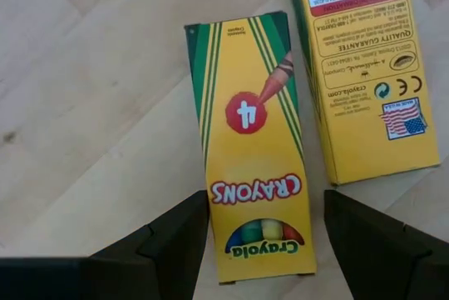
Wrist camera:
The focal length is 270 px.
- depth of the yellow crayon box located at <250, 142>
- 94 mm
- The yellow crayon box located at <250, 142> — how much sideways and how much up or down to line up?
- left 6 mm; up 27 mm
